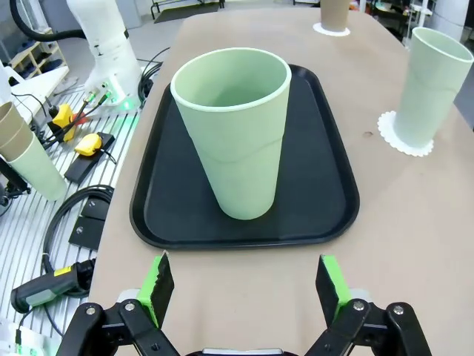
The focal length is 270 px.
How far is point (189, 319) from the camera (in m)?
0.235
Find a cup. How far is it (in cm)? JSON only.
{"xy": [238, 127], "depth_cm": 16.9}
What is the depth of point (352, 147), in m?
0.340
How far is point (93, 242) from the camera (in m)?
0.442
